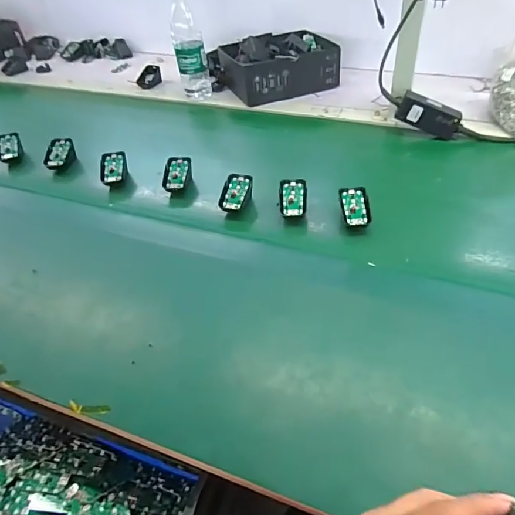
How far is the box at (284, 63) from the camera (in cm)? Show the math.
Endpoints: (220, 78), (340, 52)
Actual size ≈ 29.1 cm
Size in the image = sqrt((340 - 220)^2 + (78 - 52)^2) = 123 px
Focal length ≈ 400 px
Depth = focal length * actual size / size in the image = 400 * 29.1 / 123 = 94.6 cm
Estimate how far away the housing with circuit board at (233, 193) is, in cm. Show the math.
Endpoints: (235, 173), (235, 213)
Actual size ≈ 6.4 cm
Size in the image = 213 - 173 = 40 px
Depth = focal length * actual size / size in the image = 400 * 6.4 / 40 = 64.0 cm
